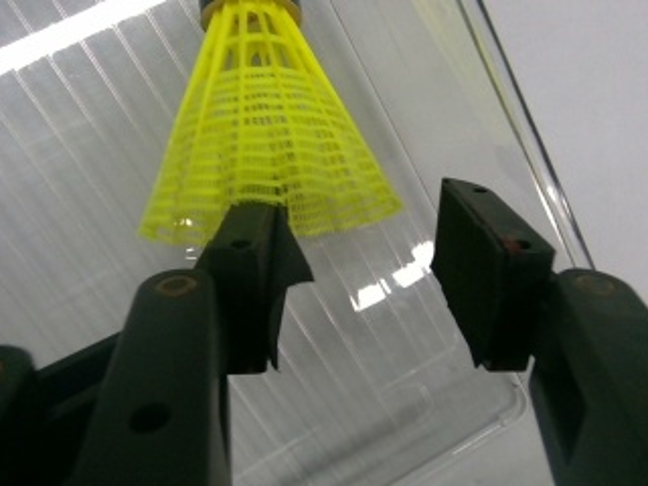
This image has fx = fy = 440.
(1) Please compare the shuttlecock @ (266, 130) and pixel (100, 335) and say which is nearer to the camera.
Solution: the shuttlecock @ (266, 130)
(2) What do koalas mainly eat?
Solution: Koalas mainly eat eucalyptus leaves.
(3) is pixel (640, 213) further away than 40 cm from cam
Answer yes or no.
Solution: No.
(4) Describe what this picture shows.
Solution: An open robot gripper is positioned over a clear plastic container with a yellow shuttlecock in it.
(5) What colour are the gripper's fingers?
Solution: The gripper's fingers are black.
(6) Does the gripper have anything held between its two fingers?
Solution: No, the gripper is open and there is nothing held between its fingers.
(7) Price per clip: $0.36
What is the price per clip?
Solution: The price per clip is $0.36.
